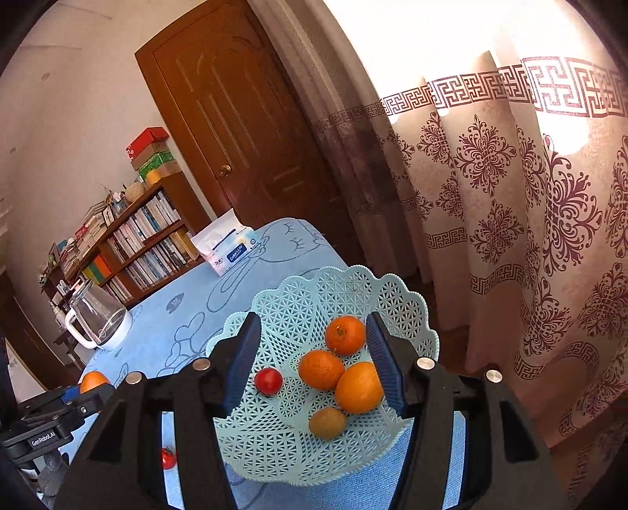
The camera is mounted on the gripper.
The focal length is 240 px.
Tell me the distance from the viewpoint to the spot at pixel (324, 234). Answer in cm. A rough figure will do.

150 centimeters

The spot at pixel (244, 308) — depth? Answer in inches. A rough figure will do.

14 inches

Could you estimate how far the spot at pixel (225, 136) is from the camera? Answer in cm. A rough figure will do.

121 centimeters

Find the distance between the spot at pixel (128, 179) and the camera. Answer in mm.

1222 millimeters

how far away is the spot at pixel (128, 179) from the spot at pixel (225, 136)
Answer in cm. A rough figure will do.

76 centimeters

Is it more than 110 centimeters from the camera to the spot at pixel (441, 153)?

No

